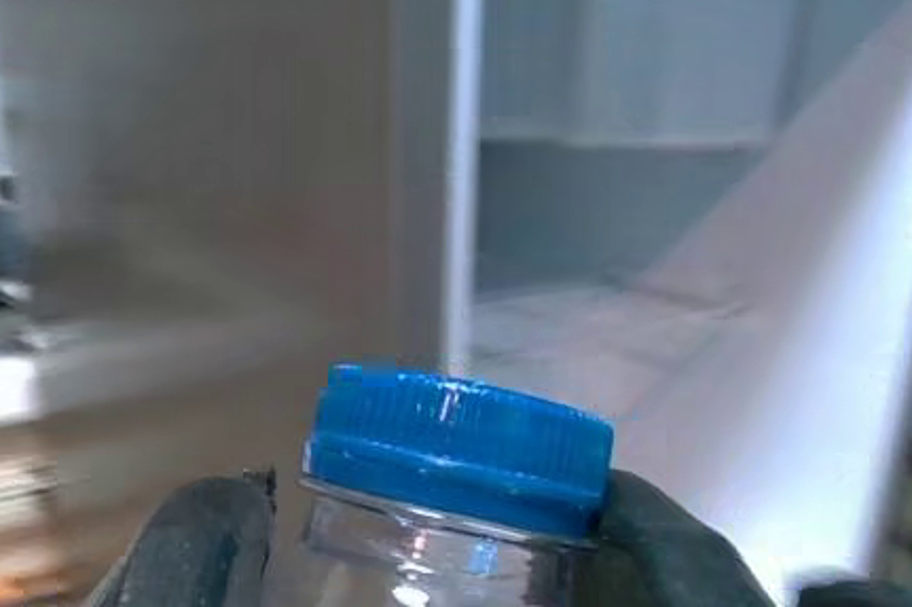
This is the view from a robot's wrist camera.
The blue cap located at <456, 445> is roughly 1.3 cm across.
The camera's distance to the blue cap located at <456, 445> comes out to 8.4 cm.
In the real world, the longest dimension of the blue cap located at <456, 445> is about 3.0 cm.
